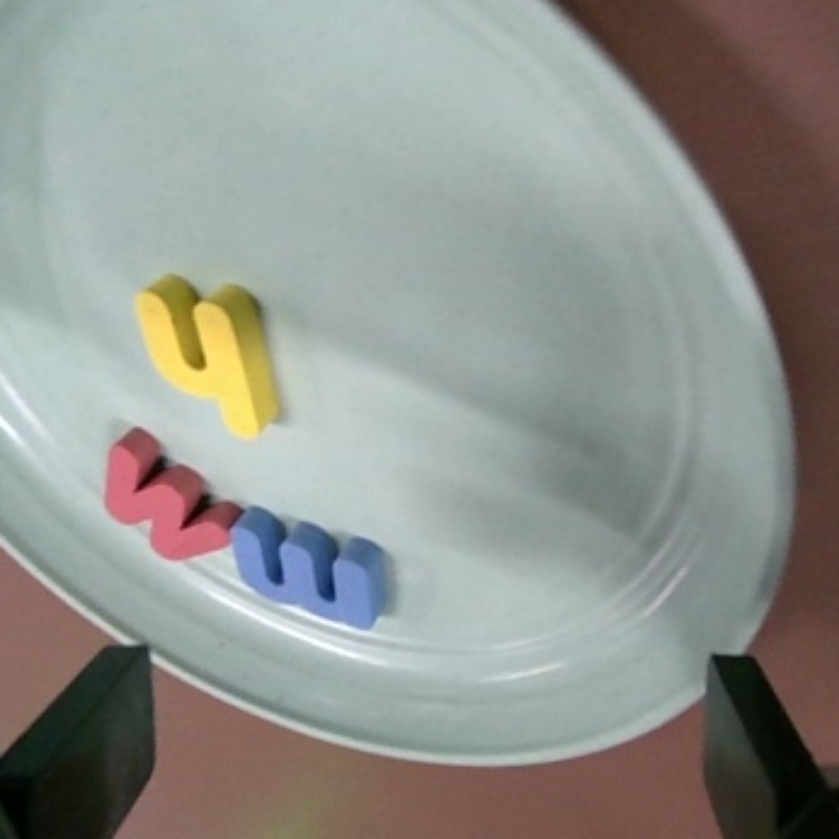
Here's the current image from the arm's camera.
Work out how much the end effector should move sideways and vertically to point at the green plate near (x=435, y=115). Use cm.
0.2 cm right, then 9.9 cm up
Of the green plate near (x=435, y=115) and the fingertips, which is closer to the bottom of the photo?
the fingertips
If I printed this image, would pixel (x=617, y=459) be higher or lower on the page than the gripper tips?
higher
